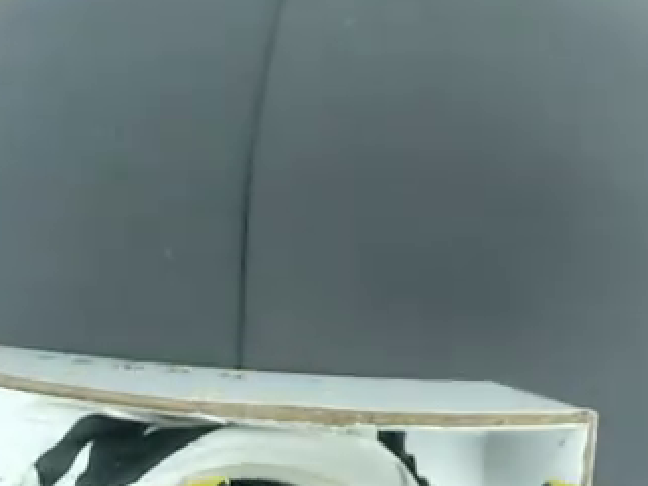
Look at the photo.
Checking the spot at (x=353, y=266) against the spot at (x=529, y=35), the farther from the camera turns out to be the spot at (x=529, y=35).
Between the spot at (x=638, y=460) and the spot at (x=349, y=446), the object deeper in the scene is the spot at (x=638, y=460).
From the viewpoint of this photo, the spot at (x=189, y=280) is 23.3 centimeters away.
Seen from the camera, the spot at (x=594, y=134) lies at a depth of 24.8 centimeters.
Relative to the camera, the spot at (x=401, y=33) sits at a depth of 26.5 centimeters.
